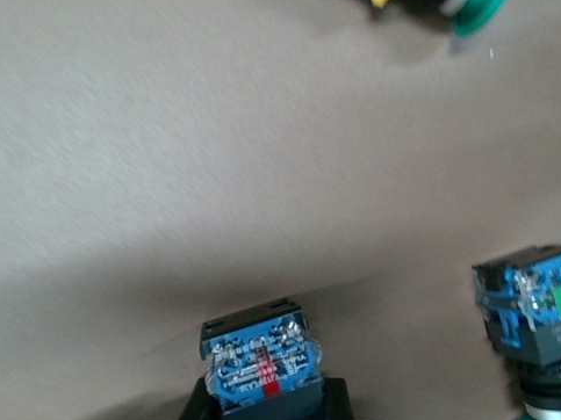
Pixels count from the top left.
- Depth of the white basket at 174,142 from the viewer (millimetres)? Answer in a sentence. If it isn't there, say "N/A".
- N/A
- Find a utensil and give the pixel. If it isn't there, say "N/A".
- N/A
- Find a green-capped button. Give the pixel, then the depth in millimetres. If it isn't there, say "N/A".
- 546,345, 161 millimetres
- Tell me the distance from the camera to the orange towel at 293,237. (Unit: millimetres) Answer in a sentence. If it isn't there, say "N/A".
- N/A
